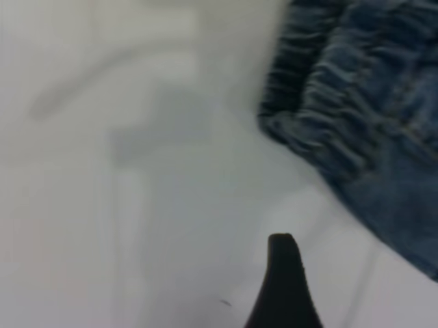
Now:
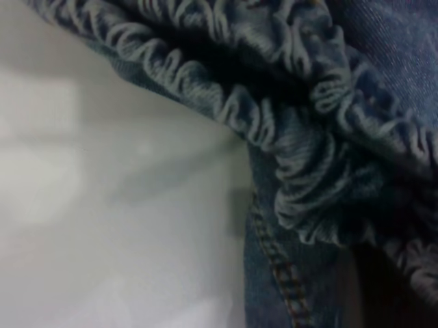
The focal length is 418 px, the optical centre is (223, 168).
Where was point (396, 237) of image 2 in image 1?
moved
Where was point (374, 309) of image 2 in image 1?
on the gripper
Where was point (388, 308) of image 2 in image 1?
on the gripper
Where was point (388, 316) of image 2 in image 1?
on the gripper
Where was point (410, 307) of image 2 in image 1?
on the gripper
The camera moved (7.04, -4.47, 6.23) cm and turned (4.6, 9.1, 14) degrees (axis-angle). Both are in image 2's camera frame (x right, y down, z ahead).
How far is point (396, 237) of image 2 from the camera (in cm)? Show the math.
In image 1: it moved, so can't triangulate
Depth ≈ 10.8 cm
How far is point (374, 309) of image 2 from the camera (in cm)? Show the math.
In image 1: it moves with the camera, so can't triangulate
Depth ≈ 8.9 cm
